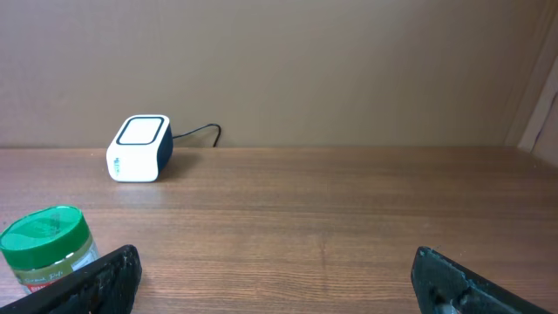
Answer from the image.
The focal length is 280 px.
- L/R of the green-lidded jar at (x=47, y=243) w.r.t. gripper: left
- TCP approach offset of the green-lidded jar at (x=47, y=243): 12.2 cm
